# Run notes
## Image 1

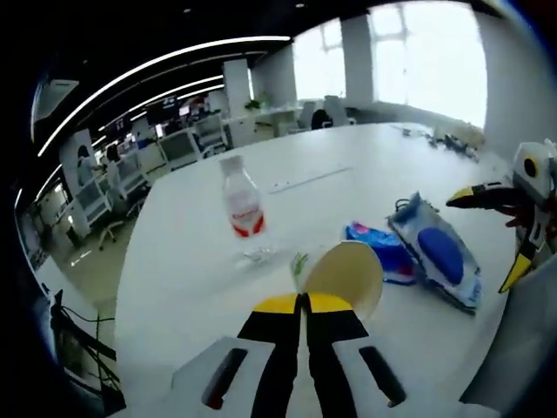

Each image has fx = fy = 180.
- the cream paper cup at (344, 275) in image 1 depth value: 0.122 metres
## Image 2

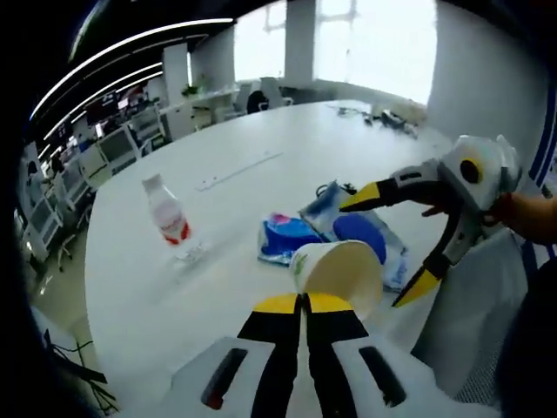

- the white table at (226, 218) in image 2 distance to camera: 0.375 metres
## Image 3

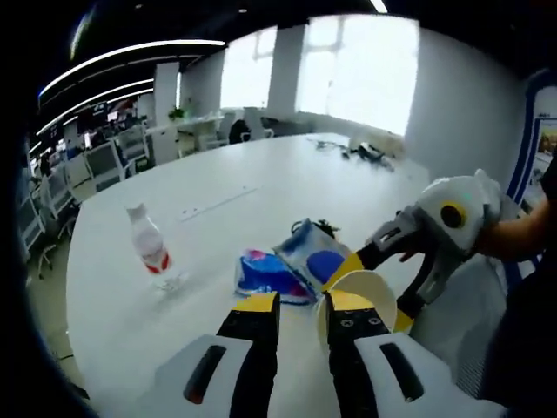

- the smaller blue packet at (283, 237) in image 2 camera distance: 0.313 metres
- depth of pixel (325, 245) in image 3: 0.344 metres
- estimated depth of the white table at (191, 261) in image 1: 0.306 metres
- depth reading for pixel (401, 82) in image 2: 1.550 metres
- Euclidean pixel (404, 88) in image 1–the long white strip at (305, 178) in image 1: 2.546 metres
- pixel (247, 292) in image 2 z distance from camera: 0.263 metres
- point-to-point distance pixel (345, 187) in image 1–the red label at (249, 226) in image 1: 0.306 metres
